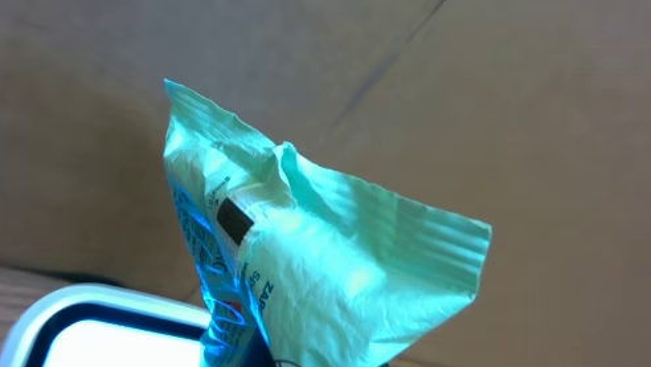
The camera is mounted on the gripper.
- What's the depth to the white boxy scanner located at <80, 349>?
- 15.0 centimetres
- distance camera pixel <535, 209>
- 26.9 centimetres
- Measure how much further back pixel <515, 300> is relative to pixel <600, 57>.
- 14.3 centimetres
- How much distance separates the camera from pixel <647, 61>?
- 20.3 centimetres
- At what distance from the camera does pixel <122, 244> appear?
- 23.7 centimetres
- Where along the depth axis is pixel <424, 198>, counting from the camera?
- 24.8 centimetres
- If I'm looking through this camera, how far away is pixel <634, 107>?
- 22.2 centimetres
